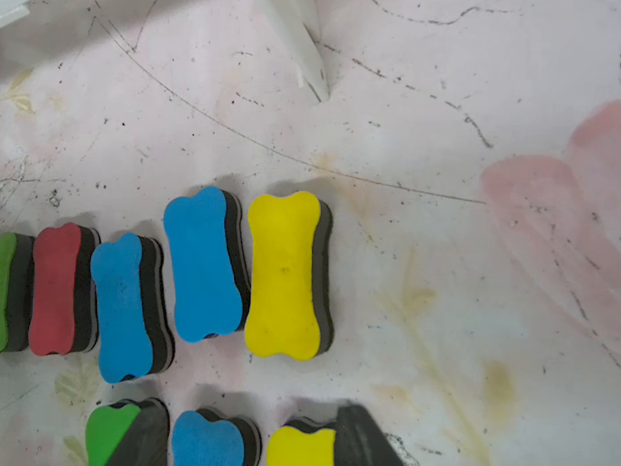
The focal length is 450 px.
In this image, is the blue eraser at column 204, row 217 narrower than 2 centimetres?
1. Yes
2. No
2. No
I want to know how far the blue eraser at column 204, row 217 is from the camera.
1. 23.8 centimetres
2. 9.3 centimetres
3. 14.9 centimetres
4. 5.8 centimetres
1. 23.8 centimetres
